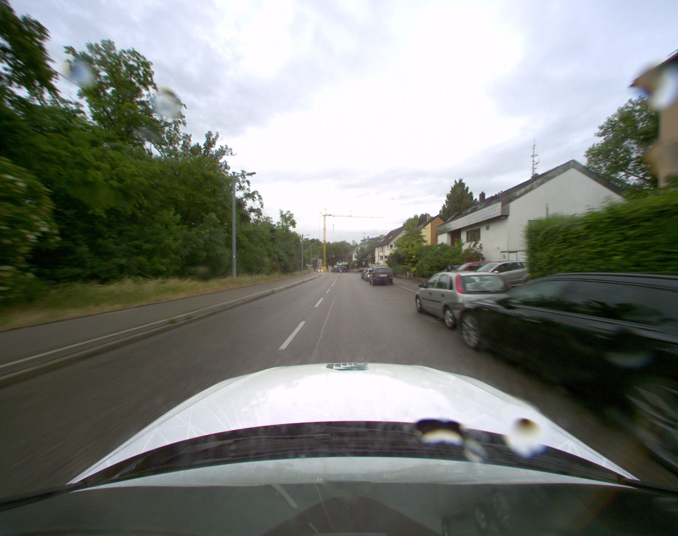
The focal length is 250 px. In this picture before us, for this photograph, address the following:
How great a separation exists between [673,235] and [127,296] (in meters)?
17.0

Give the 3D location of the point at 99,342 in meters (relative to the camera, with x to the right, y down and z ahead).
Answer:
(-5.02, 1.53, 5.21)

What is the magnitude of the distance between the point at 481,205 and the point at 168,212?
2663 centimetres

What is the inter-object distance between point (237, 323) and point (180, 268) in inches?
482

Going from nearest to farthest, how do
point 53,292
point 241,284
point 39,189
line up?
1. point 39,189
2. point 53,292
3. point 241,284

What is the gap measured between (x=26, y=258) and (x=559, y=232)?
16.9 meters

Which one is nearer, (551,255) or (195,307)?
(551,255)

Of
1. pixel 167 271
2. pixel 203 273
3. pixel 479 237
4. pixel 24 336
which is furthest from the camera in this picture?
pixel 479 237

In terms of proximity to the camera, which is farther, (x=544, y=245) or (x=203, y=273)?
(x=203, y=273)

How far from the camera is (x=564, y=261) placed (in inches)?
326

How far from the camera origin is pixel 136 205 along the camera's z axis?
14.0m

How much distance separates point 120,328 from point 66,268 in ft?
39.7

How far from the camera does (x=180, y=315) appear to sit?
313 inches

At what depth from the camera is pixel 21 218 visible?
269 inches

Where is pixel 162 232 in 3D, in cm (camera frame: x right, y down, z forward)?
(-1124, -211, 1575)

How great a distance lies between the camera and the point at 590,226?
7.44 m

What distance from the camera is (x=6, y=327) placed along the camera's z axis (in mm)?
5991

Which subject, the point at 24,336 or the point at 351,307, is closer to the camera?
the point at 24,336

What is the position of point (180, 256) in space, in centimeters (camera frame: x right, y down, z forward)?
(-1069, -64, 1657)

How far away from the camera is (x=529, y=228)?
9727 millimetres

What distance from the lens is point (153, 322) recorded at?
7.06 m

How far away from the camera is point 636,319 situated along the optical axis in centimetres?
224

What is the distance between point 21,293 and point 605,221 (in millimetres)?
16996
